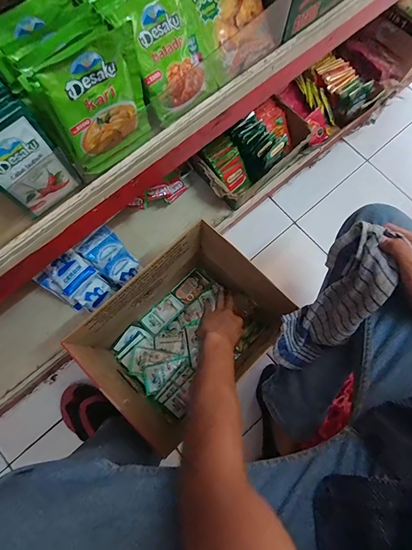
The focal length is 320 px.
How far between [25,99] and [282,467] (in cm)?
45.7

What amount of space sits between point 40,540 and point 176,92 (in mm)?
432

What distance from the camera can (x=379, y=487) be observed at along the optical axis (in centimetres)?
30.9

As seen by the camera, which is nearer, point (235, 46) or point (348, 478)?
point (348, 478)

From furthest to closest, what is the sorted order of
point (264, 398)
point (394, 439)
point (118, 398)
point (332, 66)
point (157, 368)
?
point (332, 66) → point (157, 368) → point (264, 398) → point (118, 398) → point (394, 439)

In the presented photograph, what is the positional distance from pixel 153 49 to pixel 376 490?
0.484 m

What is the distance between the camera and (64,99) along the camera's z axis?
26.6 centimetres

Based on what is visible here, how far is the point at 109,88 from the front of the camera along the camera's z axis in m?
0.289

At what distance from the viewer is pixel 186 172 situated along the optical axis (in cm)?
82.4

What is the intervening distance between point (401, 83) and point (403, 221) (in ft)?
2.000

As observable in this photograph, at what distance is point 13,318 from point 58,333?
13.9 cm

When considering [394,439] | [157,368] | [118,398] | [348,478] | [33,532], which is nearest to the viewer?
[33,532]

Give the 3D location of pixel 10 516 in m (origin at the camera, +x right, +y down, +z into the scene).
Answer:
(-0.157, 0.194, 0.261)

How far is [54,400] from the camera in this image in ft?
2.625

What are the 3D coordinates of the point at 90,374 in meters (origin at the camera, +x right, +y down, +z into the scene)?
(-0.184, 0.158, 0.517)

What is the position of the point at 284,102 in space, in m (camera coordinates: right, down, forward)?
(0.199, -0.437, 0.820)

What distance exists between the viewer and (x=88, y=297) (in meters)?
0.692

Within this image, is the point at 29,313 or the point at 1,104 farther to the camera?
the point at 29,313

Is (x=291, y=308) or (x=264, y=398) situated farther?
(x=264, y=398)

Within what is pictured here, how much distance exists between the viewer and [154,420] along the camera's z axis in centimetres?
63.6

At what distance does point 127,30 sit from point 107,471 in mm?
398

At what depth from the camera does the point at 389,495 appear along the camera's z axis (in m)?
0.305

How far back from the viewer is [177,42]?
339 millimetres
